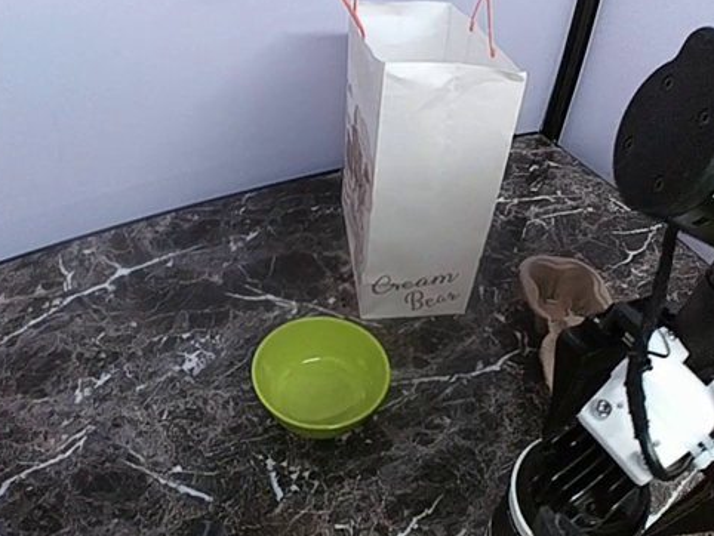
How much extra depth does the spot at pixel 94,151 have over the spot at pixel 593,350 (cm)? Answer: 32.5 centimeters
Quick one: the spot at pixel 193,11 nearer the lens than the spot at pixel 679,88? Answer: nope
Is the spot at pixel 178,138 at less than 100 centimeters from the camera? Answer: yep
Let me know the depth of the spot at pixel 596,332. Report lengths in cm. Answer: 23.2 centimeters
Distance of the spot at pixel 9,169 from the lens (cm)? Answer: 50.0 centimeters
